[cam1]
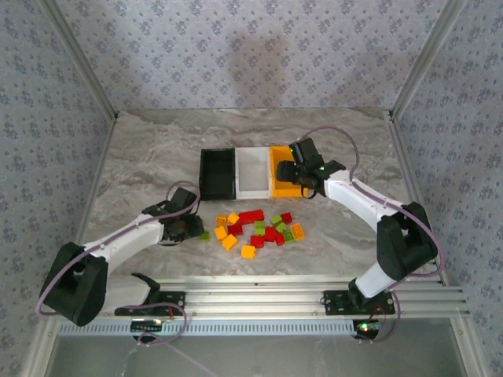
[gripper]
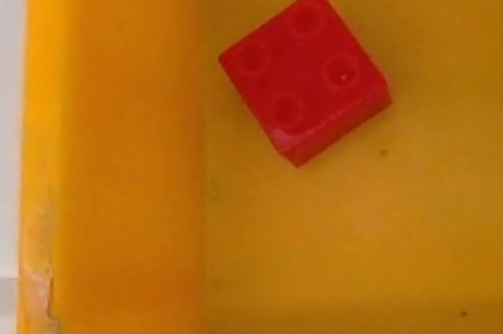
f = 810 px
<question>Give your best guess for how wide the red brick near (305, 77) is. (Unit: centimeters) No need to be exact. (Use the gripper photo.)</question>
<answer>About 3 centimeters</answer>
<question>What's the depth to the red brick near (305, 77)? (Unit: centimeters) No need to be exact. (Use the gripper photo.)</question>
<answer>About 20 centimeters</answer>
